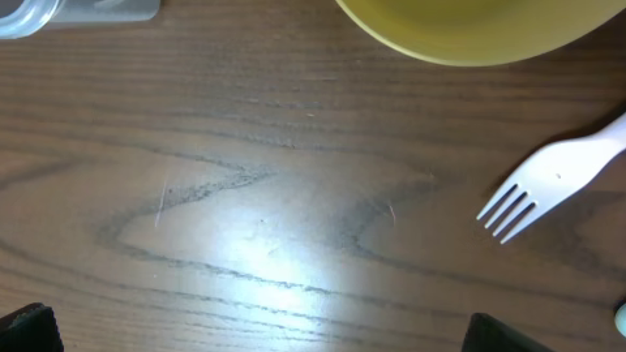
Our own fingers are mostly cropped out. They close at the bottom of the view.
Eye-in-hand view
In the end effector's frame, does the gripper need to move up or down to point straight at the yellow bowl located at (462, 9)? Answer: In the gripper's frame, the vertical direction toward the yellow bowl located at (462, 9) is up.
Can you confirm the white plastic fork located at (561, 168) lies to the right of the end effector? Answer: yep
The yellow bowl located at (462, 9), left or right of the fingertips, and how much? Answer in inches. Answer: Roughly 3.4 in right.
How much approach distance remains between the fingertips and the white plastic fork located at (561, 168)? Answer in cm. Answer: Still 10.2 cm.
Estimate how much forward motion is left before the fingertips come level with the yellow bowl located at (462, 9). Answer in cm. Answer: The yellow bowl located at (462, 9) is 12.1 cm ahead.
